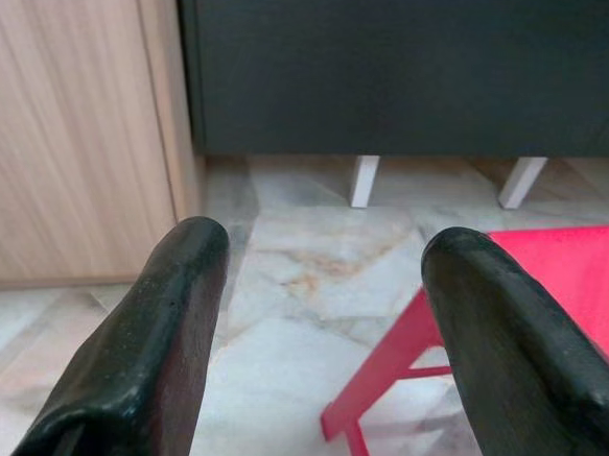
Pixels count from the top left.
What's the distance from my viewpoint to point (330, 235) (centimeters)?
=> 92.6 centimeters.
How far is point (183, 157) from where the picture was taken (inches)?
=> 23.5 inches.
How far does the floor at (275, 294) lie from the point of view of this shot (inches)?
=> 31.5 inches.
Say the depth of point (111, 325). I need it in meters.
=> 0.062 meters.
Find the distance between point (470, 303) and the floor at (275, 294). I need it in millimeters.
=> 733 millimeters.
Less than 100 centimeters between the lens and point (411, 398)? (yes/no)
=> Yes.
